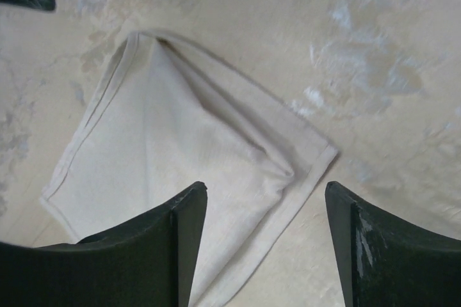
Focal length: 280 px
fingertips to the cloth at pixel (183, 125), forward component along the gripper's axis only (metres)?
0.123 m ahead.
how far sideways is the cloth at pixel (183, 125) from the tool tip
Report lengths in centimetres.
Maybe 8.6 cm left.
